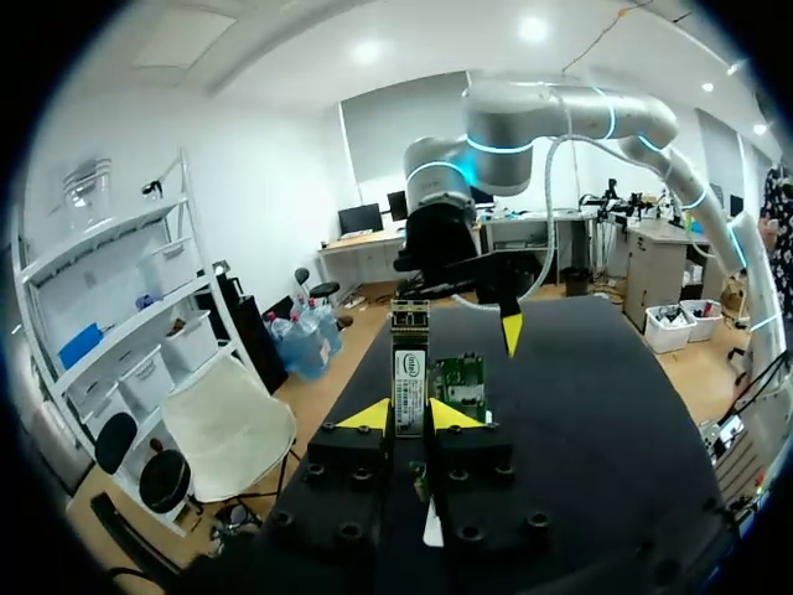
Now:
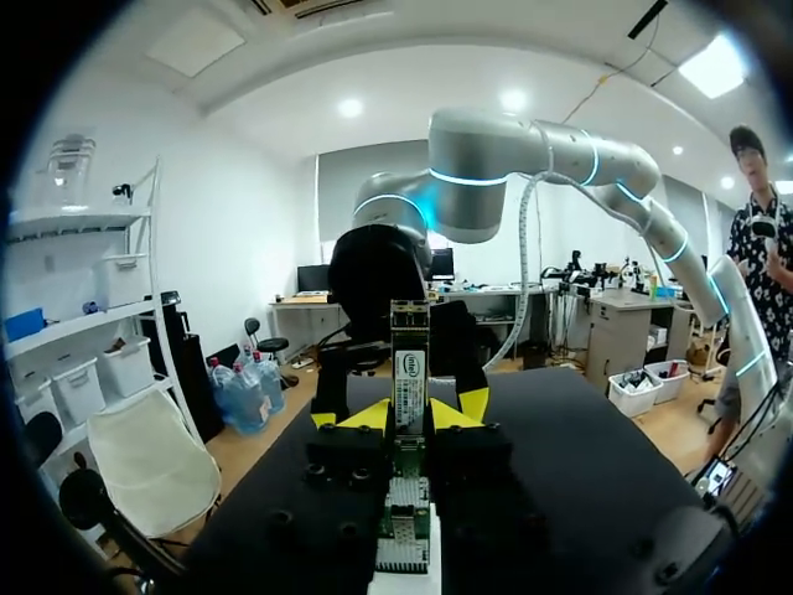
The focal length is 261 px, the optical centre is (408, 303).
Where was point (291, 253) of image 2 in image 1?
[330, 198]
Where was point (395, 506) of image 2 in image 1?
[468, 399]
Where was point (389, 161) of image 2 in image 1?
[411, 98]
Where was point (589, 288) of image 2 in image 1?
[626, 217]
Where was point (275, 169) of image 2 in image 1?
[299, 124]
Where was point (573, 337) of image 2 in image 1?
[612, 265]
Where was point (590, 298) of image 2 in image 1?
[627, 227]
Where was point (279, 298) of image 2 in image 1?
[324, 244]
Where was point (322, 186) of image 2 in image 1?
[350, 129]
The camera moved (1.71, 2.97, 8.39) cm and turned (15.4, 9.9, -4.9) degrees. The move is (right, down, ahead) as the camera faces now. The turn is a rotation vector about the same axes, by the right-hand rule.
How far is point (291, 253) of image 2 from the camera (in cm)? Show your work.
Same point in image 1: (330, 198)
Lens distortion: too large to triangulate
Estimated depth ≈ 301.7 cm
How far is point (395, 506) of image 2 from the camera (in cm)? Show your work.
Same point in image 1: (468, 399)
Lens distortion: too large to triangulate
Estimated depth ≈ 13.4 cm
